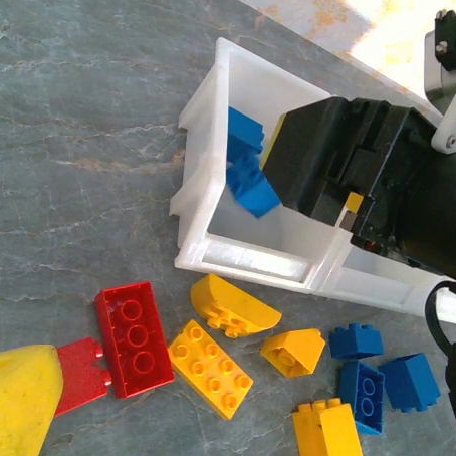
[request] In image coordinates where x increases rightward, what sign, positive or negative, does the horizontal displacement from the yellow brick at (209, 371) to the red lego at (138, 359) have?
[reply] negative
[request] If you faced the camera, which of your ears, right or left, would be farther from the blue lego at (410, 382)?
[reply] right
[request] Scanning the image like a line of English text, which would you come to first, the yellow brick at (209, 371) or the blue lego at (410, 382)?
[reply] the yellow brick
